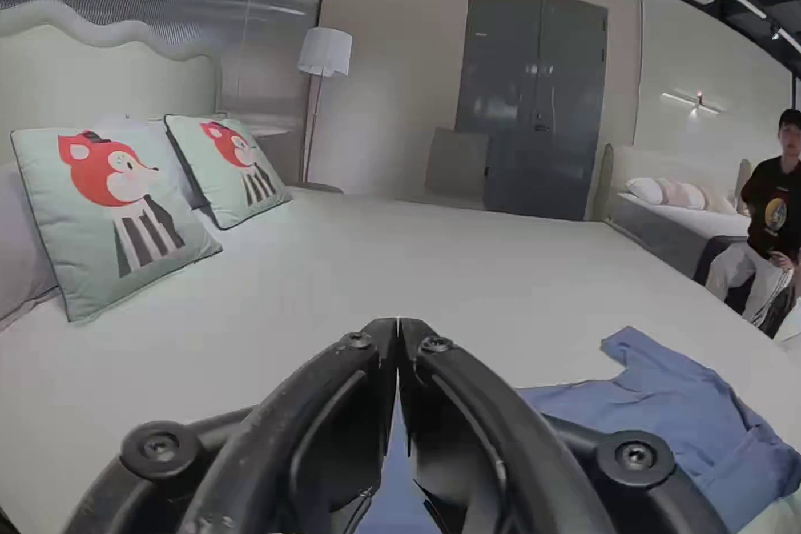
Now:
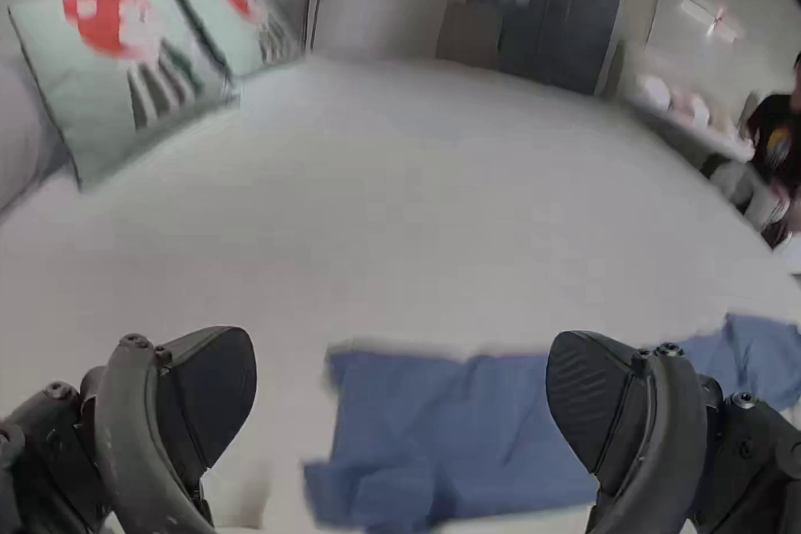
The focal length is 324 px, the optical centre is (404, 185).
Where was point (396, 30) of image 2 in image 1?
[389, 159]
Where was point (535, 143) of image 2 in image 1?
[506, 290]
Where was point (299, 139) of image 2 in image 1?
[269, 301]
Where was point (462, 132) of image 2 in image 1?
[430, 287]
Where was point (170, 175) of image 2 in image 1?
[149, 327]
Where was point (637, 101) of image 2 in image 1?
[629, 201]
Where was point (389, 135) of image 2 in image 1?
[355, 297]
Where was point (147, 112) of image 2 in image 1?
[131, 261]
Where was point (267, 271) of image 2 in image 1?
hidden
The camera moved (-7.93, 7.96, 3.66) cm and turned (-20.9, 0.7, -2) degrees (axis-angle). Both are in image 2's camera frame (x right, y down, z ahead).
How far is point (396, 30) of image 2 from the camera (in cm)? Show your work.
Match in image 1: (389, 159)
Lens distortion: too large to triangulate
Estimated depth ≈ 260.4 cm
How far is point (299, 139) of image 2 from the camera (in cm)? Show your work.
Match in image 1: (269, 301)
Lens distortion: too large to triangulate
Estimated depth ≈ 54.8 cm
